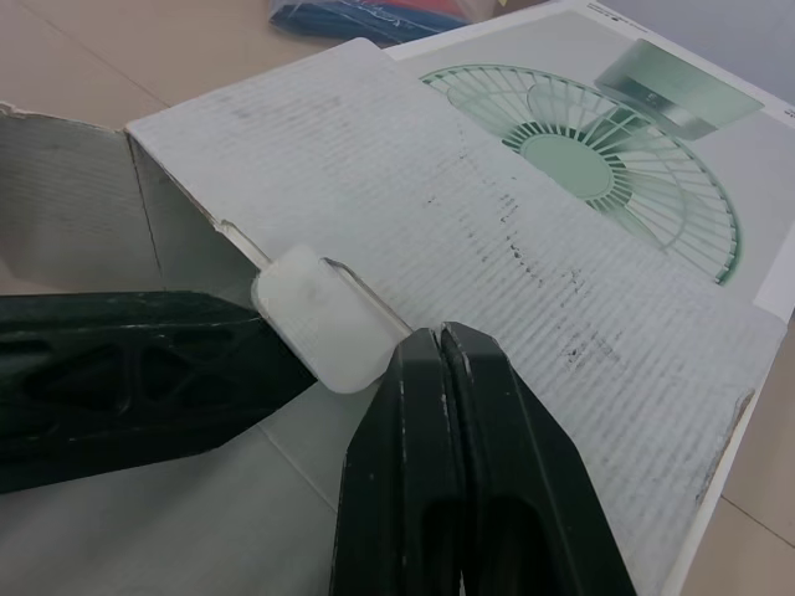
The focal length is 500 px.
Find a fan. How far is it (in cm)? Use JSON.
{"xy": [605, 152], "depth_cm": 16.2}
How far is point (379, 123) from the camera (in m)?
0.145
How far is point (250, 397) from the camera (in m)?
0.097
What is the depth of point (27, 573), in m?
0.134
